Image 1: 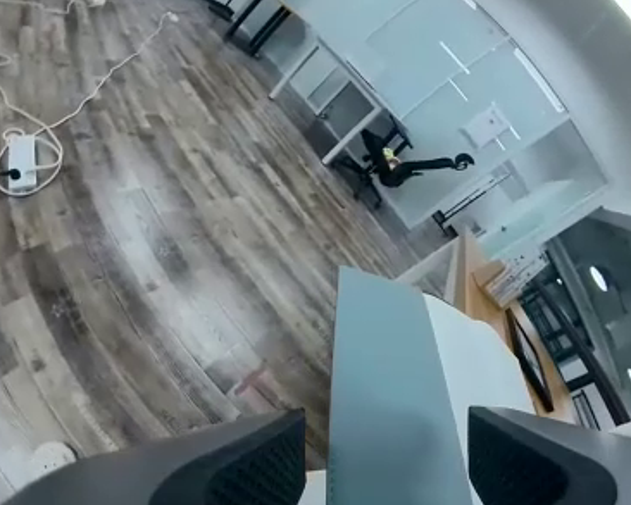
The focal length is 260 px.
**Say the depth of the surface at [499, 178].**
Roughly 3.62 metres.

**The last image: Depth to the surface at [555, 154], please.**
Looks like 2.48 metres.

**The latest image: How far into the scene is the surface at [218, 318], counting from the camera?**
Roughly 0.91 metres.

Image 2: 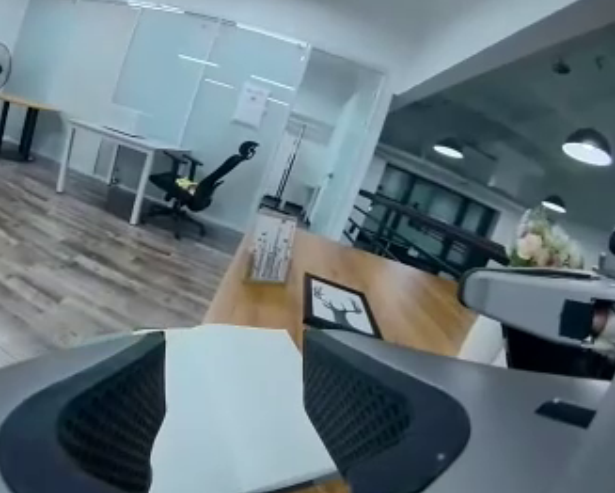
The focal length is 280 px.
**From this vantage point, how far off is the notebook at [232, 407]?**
Close to 0.27 metres.

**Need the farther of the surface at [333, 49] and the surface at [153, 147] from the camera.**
The more distant is the surface at [333, 49].

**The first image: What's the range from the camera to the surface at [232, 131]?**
It's about 1.73 metres away.

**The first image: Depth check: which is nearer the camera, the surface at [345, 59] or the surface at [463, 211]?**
Looks like the surface at [345, 59].

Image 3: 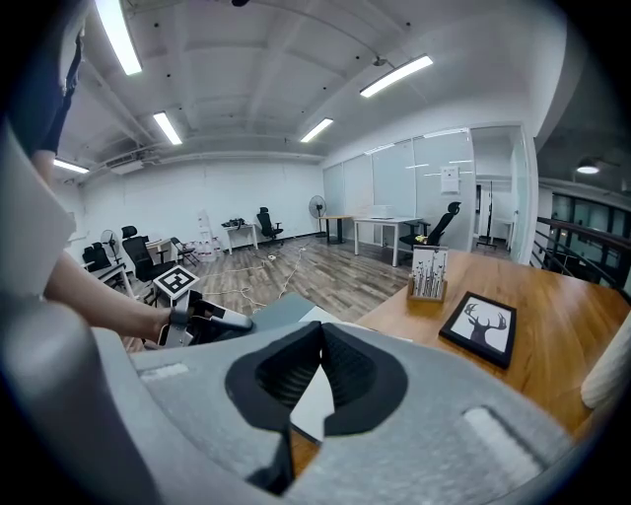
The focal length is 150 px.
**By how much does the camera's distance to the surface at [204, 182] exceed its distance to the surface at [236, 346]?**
By about 3.46 metres.

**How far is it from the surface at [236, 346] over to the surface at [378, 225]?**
Estimated: 4.01 metres.

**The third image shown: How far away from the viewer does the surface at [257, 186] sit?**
4.31 metres.

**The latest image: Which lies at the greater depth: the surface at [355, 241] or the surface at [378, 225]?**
I'd go with the surface at [378, 225].

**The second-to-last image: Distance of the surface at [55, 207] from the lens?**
Its depth is about 1.84 metres.

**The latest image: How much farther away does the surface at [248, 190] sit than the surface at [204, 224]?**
Something like 0.58 metres.

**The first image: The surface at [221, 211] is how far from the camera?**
Approximately 1.25 metres.

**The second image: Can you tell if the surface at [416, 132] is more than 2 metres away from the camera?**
yes

